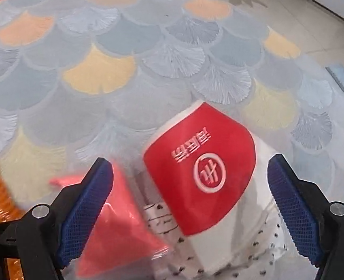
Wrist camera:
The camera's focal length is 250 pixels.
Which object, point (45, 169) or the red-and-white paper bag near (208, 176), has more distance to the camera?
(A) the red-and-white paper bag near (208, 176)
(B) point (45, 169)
B
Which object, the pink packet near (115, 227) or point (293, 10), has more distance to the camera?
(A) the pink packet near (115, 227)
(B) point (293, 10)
B
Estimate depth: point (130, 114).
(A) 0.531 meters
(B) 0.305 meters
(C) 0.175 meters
C
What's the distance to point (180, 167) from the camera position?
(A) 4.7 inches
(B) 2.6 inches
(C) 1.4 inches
A
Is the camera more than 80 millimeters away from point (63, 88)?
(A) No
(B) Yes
B
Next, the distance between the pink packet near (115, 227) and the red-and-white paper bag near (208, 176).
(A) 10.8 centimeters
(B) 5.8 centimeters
B
